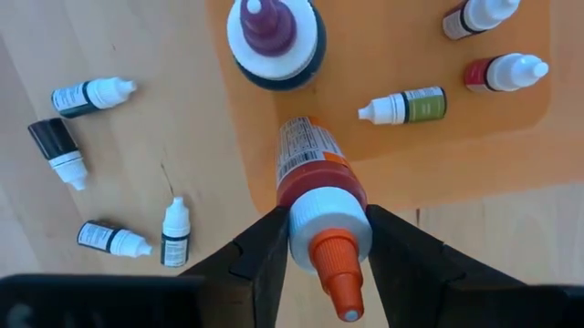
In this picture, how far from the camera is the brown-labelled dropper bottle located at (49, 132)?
About 0.18 m.
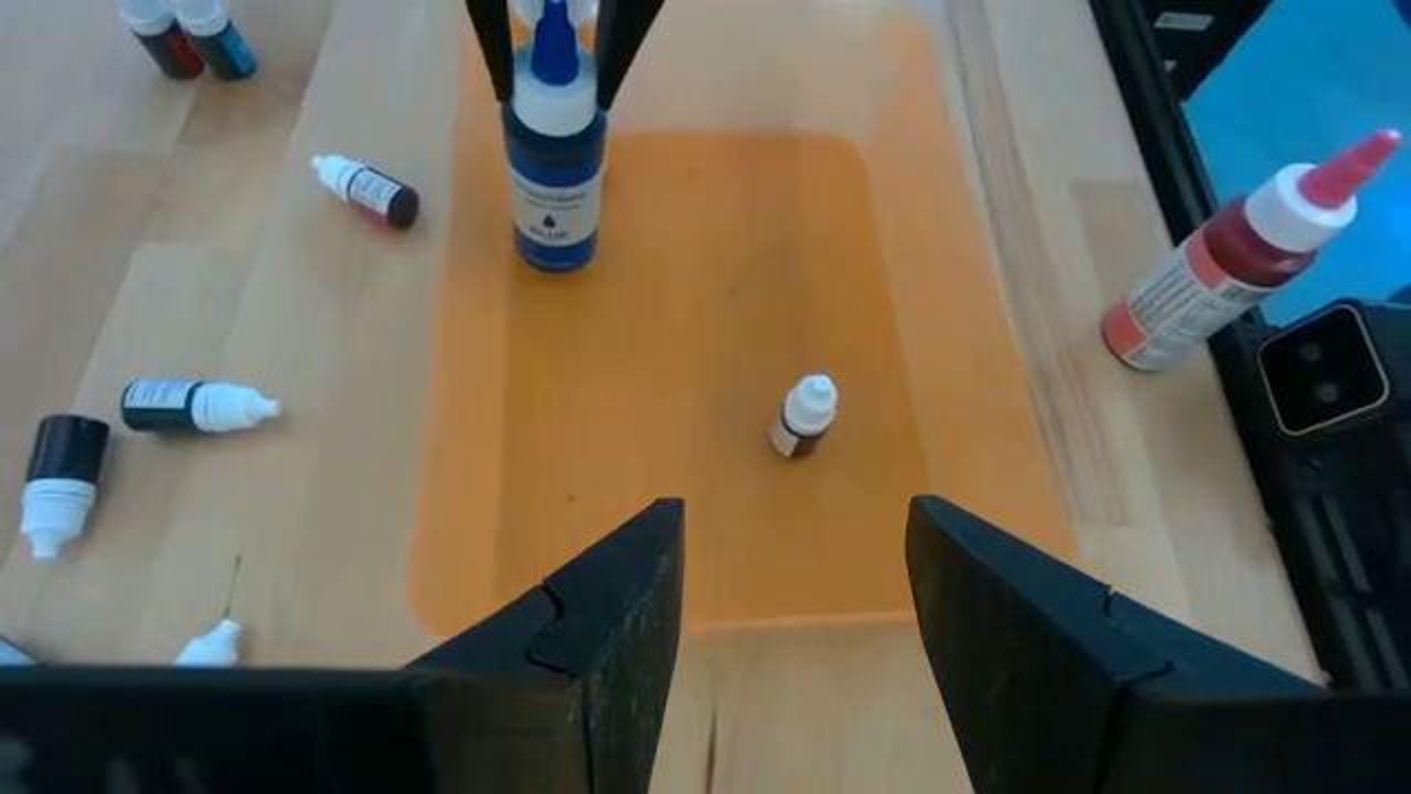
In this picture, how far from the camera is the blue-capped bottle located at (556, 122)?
About 0.23 m.
